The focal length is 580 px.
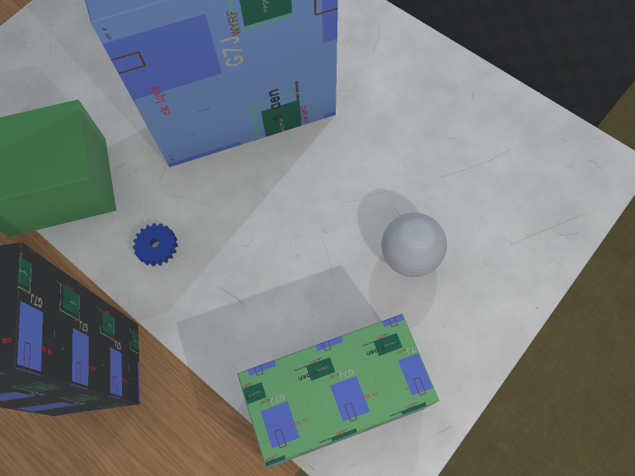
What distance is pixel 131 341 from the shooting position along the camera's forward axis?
1.618ft

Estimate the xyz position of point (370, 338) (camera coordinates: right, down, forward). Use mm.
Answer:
(39, 75, 430)

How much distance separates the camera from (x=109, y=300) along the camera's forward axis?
52.8 cm

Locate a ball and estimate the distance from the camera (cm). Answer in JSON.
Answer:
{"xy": [414, 245], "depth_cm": 48.1}

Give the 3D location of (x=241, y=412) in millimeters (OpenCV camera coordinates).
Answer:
(-65, 148, 488)

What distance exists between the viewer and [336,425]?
40.8cm

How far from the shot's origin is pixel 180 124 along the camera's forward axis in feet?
1.695

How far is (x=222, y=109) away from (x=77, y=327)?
0.233 m

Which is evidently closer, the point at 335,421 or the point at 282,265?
the point at 335,421

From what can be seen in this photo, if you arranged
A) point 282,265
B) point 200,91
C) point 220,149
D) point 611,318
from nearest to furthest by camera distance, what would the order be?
point 200,91, point 282,265, point 220,149, point 611,318

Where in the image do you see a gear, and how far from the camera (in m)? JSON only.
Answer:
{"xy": [158, 251], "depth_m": 0.532}

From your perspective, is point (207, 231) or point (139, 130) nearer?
point (207, 231)

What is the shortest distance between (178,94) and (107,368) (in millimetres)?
226

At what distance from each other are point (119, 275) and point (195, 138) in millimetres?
146

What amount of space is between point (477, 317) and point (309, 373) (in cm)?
17.7

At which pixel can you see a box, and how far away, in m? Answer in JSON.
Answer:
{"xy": [336, 390], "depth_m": 0.417}

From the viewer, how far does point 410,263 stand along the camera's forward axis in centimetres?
48.6

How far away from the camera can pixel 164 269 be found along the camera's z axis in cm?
53.5

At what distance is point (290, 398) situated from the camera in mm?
415

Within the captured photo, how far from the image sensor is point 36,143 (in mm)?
506
